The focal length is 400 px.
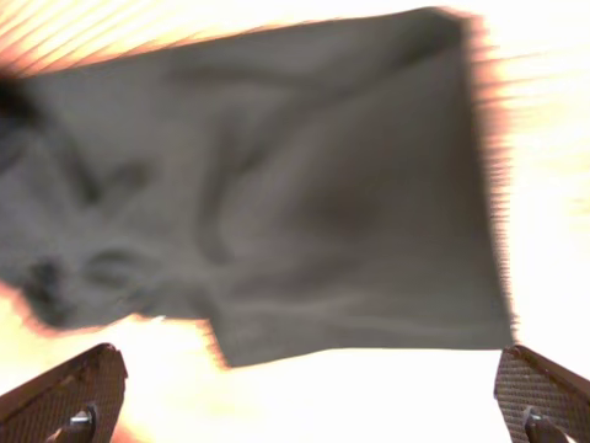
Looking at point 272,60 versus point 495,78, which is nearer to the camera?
point 495,78

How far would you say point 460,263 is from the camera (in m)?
0.212

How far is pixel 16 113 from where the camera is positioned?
28.3cm

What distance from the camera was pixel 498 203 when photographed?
0.191m

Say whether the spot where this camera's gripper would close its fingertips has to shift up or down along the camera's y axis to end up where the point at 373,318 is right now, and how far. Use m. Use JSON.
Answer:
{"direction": "down", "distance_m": 0.026}

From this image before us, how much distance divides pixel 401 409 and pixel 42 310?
13.13 inches

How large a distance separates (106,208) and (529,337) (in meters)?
0.287

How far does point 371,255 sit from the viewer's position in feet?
0.752

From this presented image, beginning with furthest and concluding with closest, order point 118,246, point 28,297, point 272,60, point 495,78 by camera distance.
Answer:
point 28,297
point 118,246
point 272,60
point 495,78

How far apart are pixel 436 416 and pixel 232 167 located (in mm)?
211

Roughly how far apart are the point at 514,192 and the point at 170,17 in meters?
0.197

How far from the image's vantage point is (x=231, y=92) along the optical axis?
218mm

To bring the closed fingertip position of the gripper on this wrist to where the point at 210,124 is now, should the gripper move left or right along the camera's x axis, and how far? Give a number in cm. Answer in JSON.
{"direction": "left", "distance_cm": 5.2}

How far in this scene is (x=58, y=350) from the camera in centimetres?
40.3

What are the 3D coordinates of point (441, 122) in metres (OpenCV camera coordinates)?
(0.069, -0.047, 0.185)

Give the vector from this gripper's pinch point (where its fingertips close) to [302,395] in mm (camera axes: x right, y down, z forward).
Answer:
(3, 98, 208)

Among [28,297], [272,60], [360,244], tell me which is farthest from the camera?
[28,297]

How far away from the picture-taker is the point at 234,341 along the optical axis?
305 mm

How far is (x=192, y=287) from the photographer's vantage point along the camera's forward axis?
29.5cm

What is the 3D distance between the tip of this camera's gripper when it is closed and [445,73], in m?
0.145

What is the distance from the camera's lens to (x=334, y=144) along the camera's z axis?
0.687 feet

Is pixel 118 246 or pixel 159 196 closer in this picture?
pixel 159 196

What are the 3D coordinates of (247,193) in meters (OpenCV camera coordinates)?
(-0.028, -0.017, 0.242)

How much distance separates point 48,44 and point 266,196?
0.164 meters

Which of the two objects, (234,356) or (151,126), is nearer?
(151,126)

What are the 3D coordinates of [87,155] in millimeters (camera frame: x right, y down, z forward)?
(-141, -45, 276)

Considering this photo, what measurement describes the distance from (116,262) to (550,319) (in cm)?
29.6
